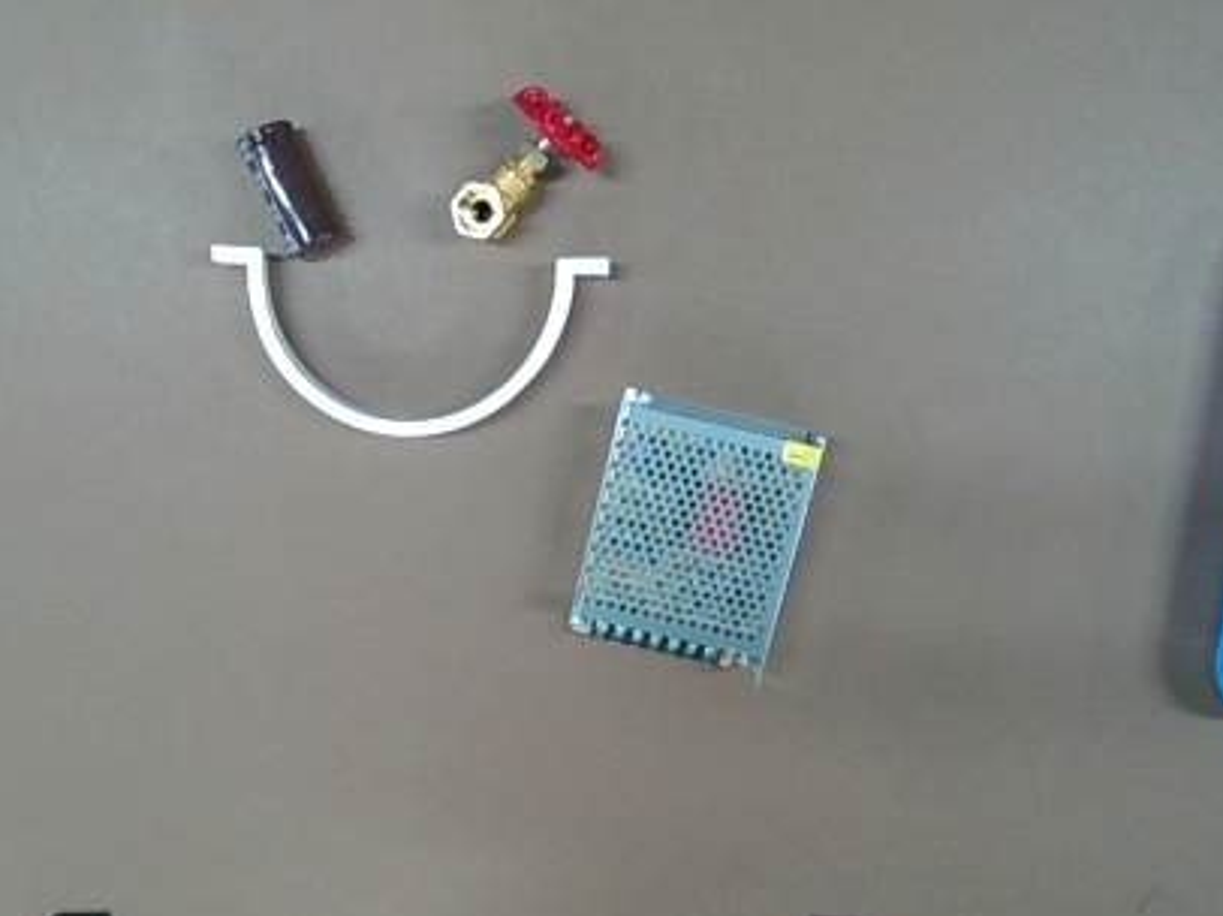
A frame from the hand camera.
**Question:** How far apart, point to point, are the perforated metal box near column 709, row 489 and the white curved clip near column 573, row 269 (inches)?
**Answer:** 5.0

**Question:** For my lab report, what is the width of the perforated metal box (inches)?
**Answer:** 3.9

**Question:** How far away does the white curved clip sit from the point where this was shot (inches)?
**Answer:** 22.7

